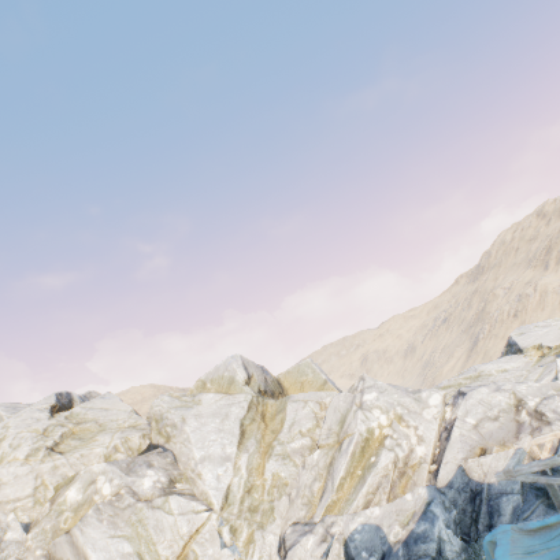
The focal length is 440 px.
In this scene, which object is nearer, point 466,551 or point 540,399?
point 466,551

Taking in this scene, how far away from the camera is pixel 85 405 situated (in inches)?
1235

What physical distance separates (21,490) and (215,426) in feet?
35.2

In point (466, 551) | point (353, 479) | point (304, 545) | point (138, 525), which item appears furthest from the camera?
point (138, 525)

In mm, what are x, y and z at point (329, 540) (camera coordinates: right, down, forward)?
(2032, 10695, 16689)

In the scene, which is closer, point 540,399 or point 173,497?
point 540,399

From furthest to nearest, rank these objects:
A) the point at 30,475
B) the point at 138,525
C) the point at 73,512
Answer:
the point at 30,475 > the point at 73,512 > the point at 138,525

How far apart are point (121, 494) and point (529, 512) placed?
19.4 meters

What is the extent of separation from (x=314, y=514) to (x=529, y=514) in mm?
9580

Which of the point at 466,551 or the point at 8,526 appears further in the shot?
the point at 8,526

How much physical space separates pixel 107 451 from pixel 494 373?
24203 millimetres

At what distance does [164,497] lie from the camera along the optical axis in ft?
72.5

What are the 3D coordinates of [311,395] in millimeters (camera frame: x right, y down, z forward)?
(2044, 7289, 26483)

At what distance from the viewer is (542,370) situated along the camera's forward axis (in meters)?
23.1

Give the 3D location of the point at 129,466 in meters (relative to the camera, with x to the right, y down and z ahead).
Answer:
(-8.18, 10.42, 24.16)

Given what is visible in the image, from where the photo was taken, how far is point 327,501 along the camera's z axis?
18154 mm

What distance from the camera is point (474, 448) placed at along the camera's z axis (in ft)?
56.9

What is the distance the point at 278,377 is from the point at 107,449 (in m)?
12.3

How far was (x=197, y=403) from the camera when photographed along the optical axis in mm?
26761

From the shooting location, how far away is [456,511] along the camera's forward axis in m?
15.6

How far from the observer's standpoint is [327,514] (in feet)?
59.2

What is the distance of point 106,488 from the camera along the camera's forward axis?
23.4m

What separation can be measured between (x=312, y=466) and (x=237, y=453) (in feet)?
15.0
